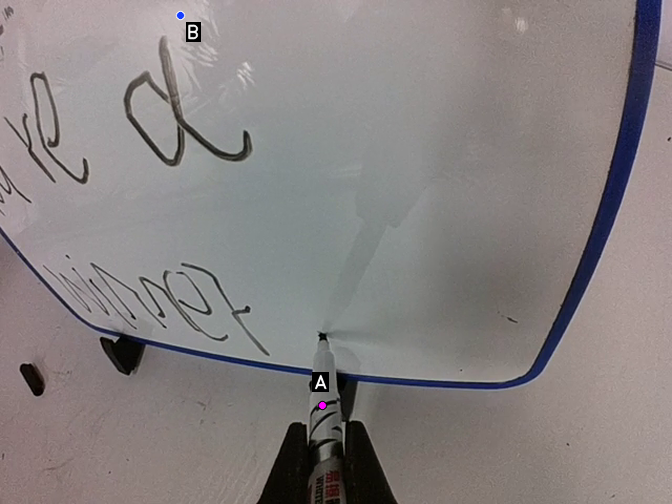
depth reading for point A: 10.4 centimetres
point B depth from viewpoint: 6.4 centimetres
